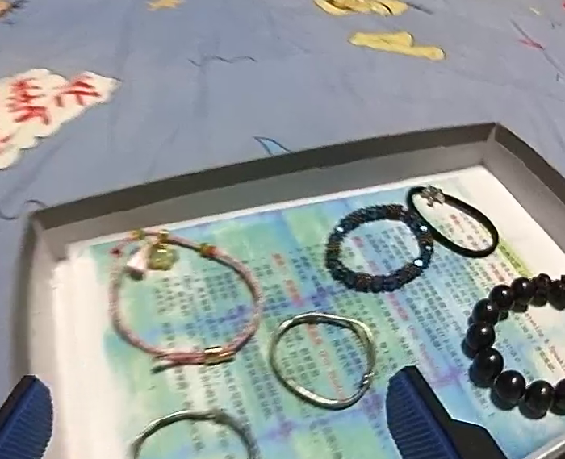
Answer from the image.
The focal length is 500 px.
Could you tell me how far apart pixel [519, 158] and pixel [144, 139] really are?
250 millimetres.
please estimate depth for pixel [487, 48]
514 millimetres.
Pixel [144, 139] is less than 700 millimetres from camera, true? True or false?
True.
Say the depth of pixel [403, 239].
269 millimetres.
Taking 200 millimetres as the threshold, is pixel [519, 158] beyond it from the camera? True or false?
True.
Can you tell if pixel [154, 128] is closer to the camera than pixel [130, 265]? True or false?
False.
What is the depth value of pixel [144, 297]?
230 millimetres.
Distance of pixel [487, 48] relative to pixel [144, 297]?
482 millimetres.
